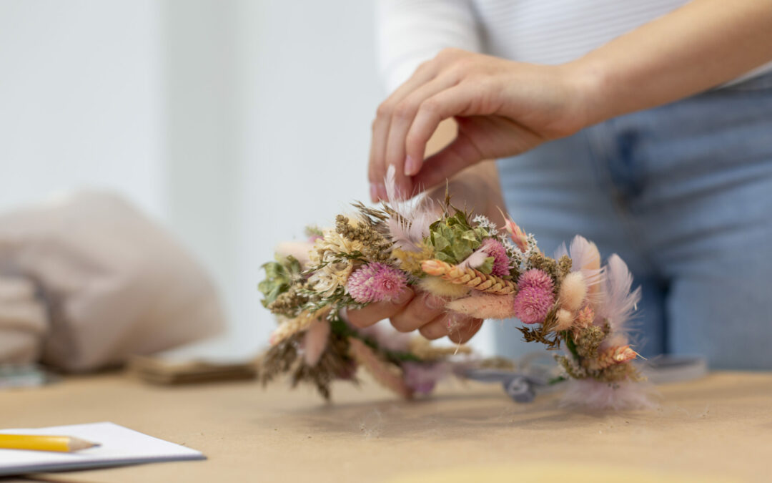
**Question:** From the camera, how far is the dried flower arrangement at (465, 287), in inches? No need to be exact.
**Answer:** Looks like 23 inches.

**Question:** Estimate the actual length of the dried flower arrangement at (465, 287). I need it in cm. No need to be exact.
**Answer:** About 24 centimeters.

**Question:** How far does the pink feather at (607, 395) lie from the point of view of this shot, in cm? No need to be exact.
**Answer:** Around 66 centimeters.

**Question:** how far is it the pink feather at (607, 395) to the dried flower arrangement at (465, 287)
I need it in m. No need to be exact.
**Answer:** approx 0.14 meters

